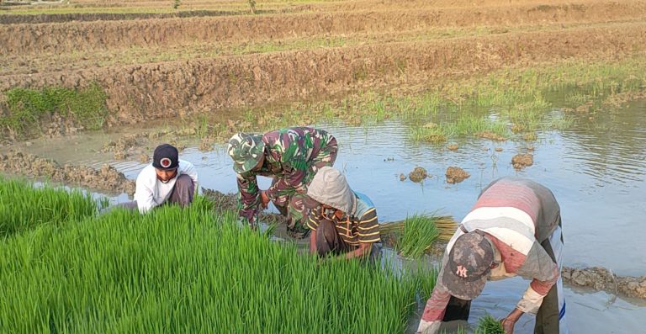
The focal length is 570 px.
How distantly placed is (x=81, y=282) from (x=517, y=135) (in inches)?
217

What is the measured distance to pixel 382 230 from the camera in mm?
4176

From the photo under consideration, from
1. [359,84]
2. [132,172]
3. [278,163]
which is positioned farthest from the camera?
[359,84]

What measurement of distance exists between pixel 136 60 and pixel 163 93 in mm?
2455

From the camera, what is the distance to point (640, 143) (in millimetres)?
6402

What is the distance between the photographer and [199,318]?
2.46m

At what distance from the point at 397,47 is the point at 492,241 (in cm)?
1002

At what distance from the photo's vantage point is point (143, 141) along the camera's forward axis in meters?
7.25

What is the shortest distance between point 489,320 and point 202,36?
13.8 m

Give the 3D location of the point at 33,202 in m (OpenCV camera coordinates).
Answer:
(-2.08, 0.25, 4.11)

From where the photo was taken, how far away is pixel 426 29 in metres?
18.2

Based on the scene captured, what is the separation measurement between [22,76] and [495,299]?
755 centimetres

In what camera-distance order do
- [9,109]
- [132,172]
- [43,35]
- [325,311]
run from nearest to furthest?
[325,311]
[132,172]
[9,109]
[43,35]

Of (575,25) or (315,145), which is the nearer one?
(315,145)

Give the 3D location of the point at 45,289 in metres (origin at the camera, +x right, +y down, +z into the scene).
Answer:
(-1.29, 0.57, 2.66)

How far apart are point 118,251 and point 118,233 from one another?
9.8 inches

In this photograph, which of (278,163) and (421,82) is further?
(421,82)

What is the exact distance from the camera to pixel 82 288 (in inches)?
109

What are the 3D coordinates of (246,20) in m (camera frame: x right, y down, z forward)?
(-2.17, -4.13, 16.16)

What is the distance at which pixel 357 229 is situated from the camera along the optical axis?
10.8 feet

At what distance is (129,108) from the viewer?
8.56 metres

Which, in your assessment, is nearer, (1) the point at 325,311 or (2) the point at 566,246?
(1) the point at 325,311

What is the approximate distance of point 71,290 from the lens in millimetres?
2717
